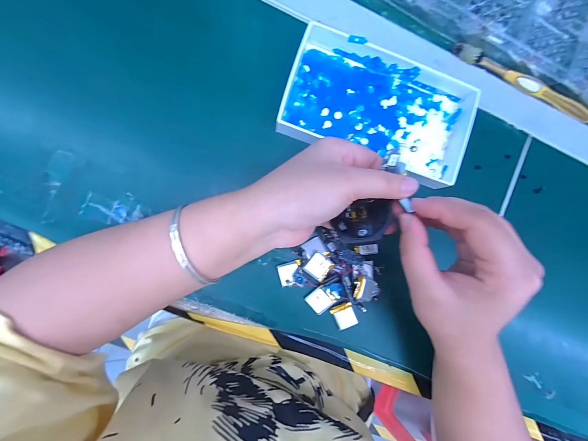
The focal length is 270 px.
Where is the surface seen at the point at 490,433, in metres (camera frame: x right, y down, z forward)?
(0.161, 0.174, 0.217)

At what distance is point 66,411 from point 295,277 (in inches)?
7.02

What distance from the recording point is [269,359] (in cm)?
31.4

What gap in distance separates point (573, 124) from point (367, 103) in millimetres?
254

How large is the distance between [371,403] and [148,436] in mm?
330

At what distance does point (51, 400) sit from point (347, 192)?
221 mm

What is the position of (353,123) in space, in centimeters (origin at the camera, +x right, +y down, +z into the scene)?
(5.9, -9.6, 26.2)

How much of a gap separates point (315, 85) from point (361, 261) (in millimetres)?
178

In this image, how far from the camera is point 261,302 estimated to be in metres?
0.259

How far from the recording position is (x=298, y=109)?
259 mm

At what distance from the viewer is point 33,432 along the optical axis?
0.144 meters

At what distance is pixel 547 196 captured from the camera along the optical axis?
0.373 m

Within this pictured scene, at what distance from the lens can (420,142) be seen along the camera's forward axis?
0.266 metres

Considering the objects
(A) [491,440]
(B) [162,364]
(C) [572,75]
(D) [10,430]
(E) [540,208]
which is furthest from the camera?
(E) [540,208]

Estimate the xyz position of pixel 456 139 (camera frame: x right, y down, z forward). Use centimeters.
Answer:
(16.2, -8.1, 26.4)

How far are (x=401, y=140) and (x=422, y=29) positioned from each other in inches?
5.18

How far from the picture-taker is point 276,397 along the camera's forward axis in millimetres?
236

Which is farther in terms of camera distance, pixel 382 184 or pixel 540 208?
pixel 540 208

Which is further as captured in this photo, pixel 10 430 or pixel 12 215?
pixel 12 215

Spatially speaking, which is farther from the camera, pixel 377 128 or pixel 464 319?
pixel 377 128

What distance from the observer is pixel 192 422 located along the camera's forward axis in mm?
193

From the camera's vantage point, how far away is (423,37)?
28.7 centimetres

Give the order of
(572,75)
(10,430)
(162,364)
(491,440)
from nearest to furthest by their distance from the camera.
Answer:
(10,430) < (491,440) < (162,364) < (572,75)
